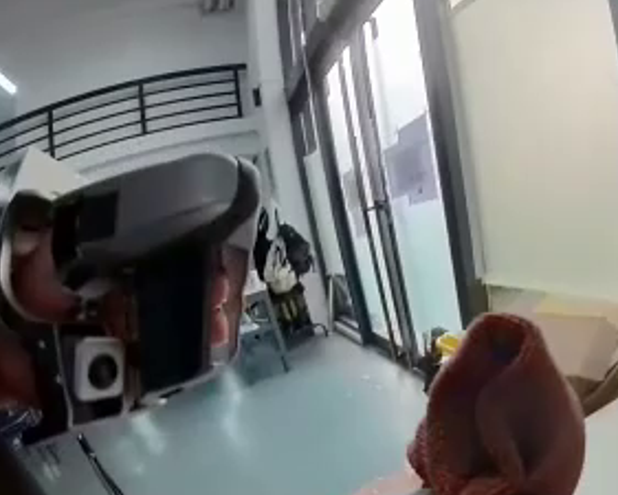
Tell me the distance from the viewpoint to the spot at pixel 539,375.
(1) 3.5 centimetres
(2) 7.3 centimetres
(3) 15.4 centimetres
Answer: 2
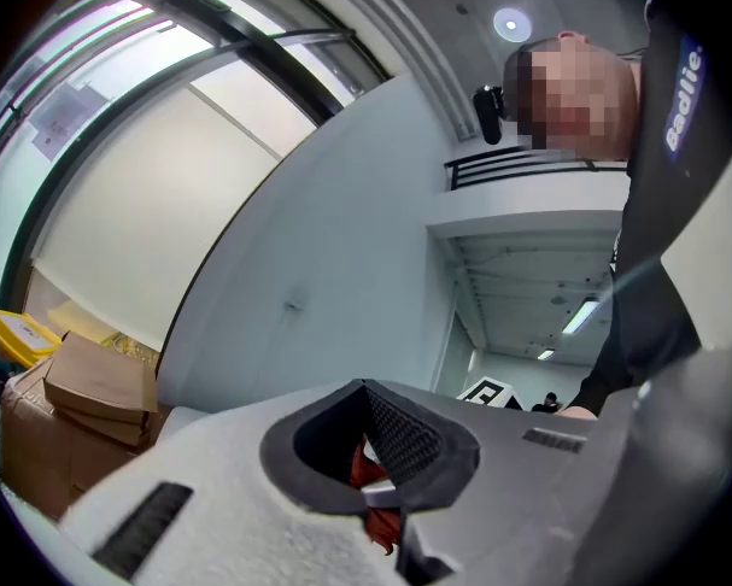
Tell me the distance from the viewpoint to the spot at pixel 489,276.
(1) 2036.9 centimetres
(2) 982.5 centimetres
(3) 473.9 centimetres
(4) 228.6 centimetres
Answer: 4
